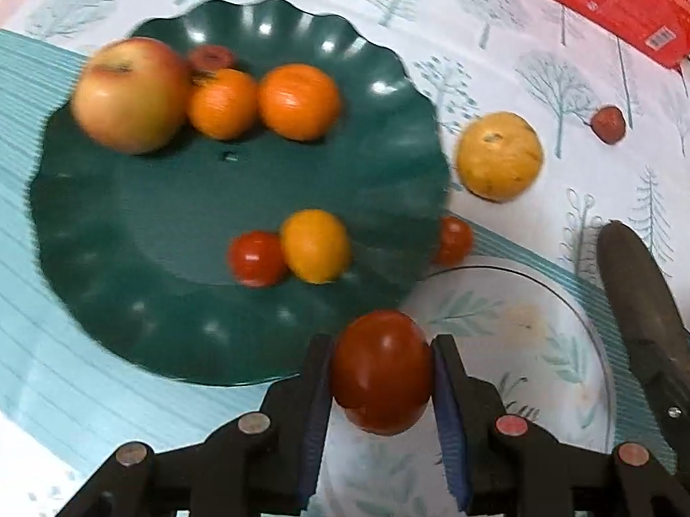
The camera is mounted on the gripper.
Suppose a hand passes sideways just in front of the lens, blocking the red tomato at pixel x=382, y=371 earlier than the small tomato at pixel x=257, y=258. From which side, left or right, did it enter?
=> right
If the apple and the red tomato at pixel x=382, y=371 exchange spots in this image, where does the red tomato at pixel x=382, y=371 sit relative to the apple, right or left?
=> left
Would it be incorrect to say the apple sits farther from the lens than the red tomato at pixel x=382, y=371?
=> no
If this image were shown on a transparent display and viewed from its back, is the small tomato at pixel x=257, y=258 to the right or left of the apple?
=> left
With a single light equally far from each, which of the small tomato at pixel x=257, y=258 or the apple would shade a bigger patch of the surface behind it?
=> the apple
If you counted objects on each side of the photo's vertical midline, which side's count, right or left, would include the dark green scalloped plate at pixel x=126, y=260?
=> left
